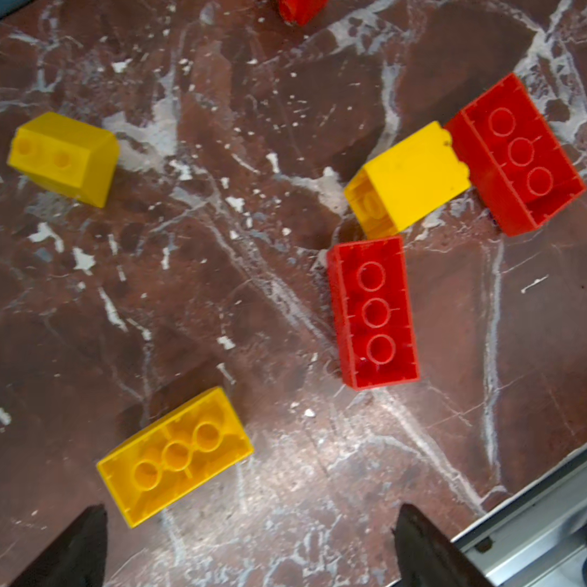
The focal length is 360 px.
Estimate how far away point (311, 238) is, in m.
0.189
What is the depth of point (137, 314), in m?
0.185
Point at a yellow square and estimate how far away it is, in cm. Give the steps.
Position in the image: (406, 179)
Edge pixels: (386, 151), (426, 215)
Apparent span = sqrt((426 - 386)^2 + (215 - 151)^2) = 75 px
Actual span ≈ 3.2 cm
Distance = focal length * actual span / apparent span = 360 * 3.2 / 75 = 15.4 cm
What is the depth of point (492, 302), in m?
0.194
